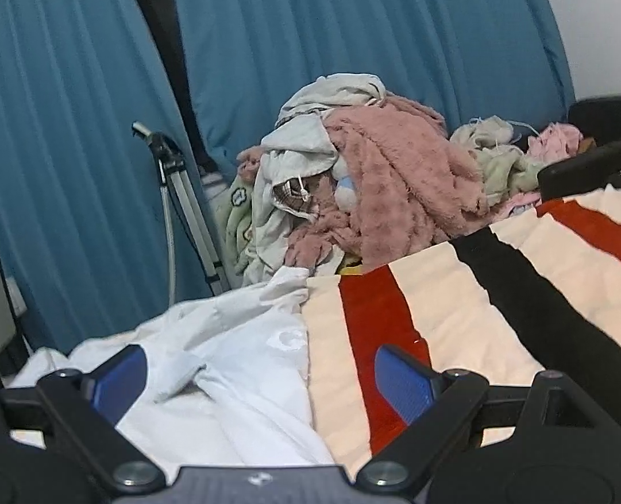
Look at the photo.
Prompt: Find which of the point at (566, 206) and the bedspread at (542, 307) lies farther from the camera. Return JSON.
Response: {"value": "point at (566, 206)"}

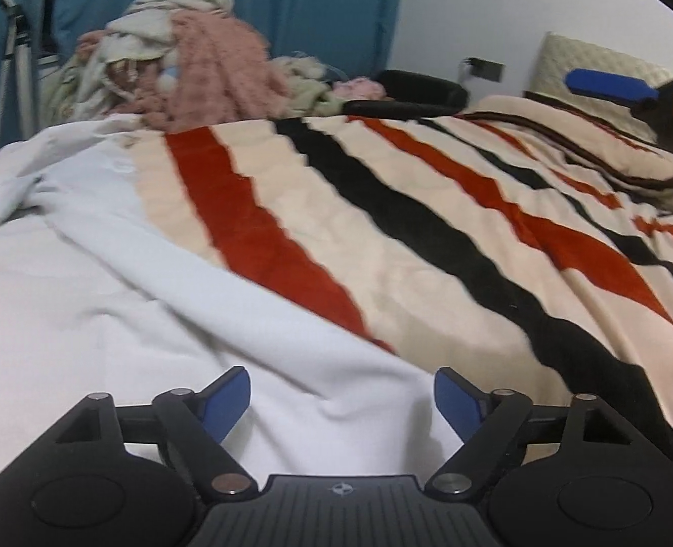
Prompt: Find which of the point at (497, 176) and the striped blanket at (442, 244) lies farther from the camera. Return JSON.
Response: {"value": "point at (497, 176)"}

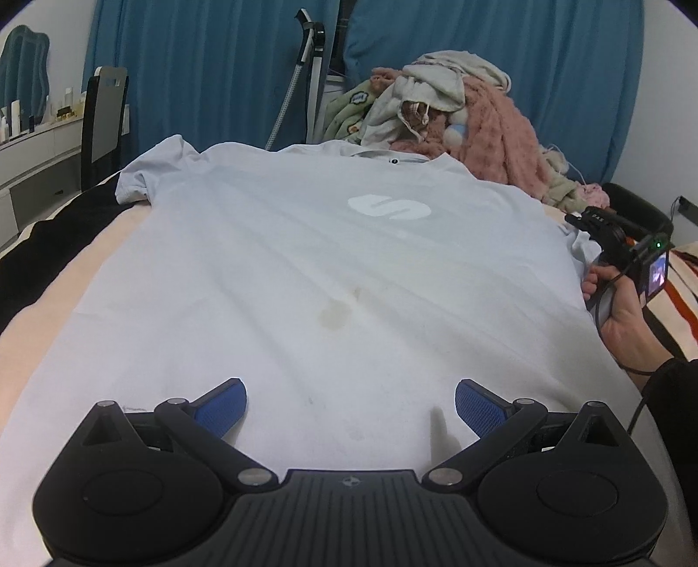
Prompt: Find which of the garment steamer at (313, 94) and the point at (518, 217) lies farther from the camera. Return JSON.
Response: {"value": "garment steamer at (313, 94)"}

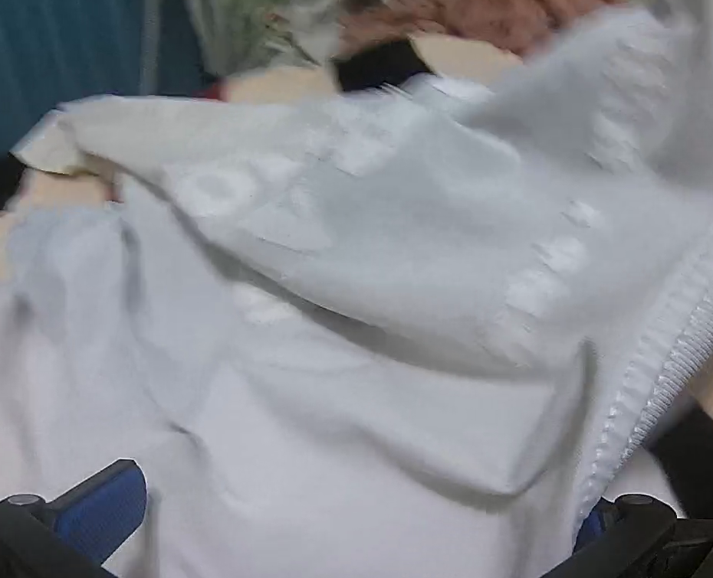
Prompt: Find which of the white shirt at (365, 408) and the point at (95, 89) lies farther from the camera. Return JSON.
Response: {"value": "point at (95, 89)"}

